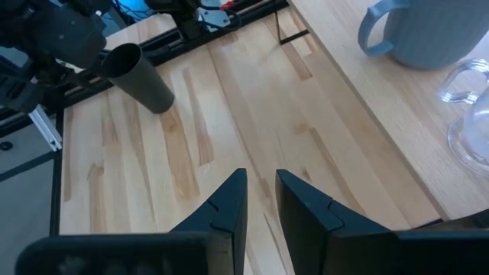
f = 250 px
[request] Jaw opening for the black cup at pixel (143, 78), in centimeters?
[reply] 7.0 cm
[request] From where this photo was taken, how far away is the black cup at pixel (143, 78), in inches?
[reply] 16.7 in
